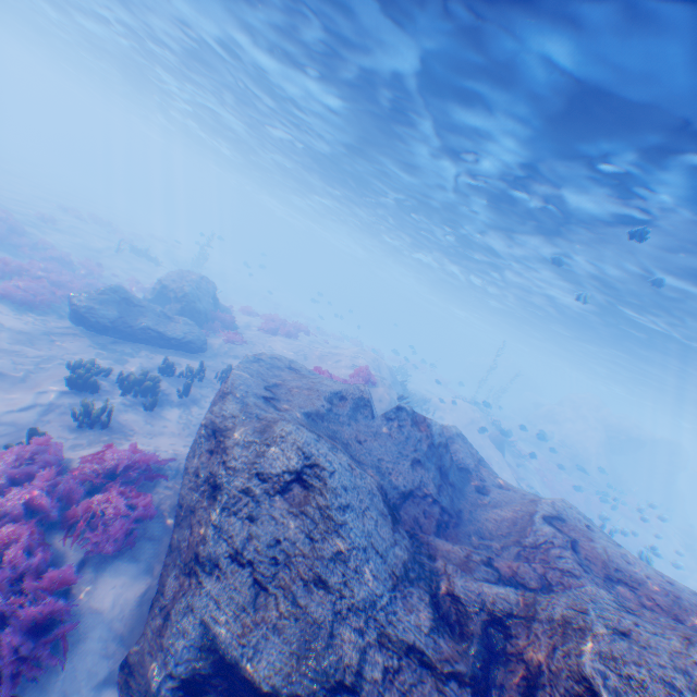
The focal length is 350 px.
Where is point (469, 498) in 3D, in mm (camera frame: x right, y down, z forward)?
(3120, 3847, 8953)

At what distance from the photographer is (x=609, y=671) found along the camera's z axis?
3.62 metres

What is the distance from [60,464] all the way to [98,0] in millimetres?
24756

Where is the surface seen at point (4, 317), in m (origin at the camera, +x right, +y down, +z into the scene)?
(-11.32, -1.02, 11.48)

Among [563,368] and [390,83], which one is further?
[563,368]

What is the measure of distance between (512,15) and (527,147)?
428 centimetres

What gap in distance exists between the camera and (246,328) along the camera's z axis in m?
22.2

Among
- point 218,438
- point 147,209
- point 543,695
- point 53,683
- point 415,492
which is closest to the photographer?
point 543,695

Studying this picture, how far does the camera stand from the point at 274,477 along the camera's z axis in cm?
574

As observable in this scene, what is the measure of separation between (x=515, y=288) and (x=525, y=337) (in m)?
23.6

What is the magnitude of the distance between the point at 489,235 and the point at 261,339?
14.2 meters

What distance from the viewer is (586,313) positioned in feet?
76.5

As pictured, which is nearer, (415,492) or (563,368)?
(415,492)

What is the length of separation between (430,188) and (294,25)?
9.18 meters

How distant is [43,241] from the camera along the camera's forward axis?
20906 millimetres

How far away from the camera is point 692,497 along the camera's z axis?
51.6 meters

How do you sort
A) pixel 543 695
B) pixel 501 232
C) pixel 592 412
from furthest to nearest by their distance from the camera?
pixel 592 412, pixel 501 232, pixel 543 695

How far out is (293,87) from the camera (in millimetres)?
15688

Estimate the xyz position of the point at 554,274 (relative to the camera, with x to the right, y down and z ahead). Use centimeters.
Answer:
(1179, -420, 1991)

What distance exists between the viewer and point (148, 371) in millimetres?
12102

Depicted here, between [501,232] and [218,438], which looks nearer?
[218,438]

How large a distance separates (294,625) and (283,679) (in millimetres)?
520

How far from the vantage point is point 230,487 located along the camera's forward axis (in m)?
5.88
